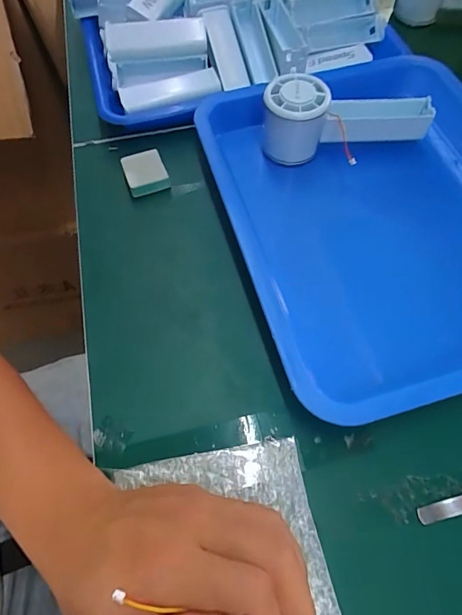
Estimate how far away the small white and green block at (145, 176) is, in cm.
37.4
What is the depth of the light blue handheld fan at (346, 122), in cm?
36.9
